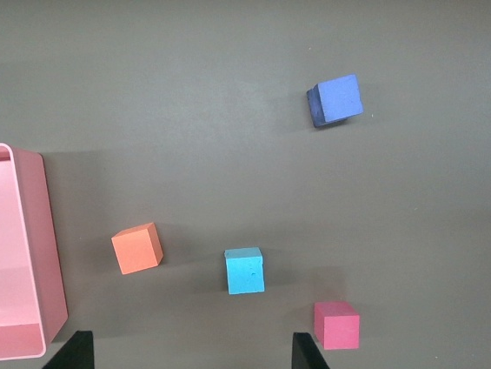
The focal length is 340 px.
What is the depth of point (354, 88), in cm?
49.7
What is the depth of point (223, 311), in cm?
60.7
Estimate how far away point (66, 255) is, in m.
0.589
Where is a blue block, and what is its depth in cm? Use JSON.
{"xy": [335, 100], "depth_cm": 49.9}
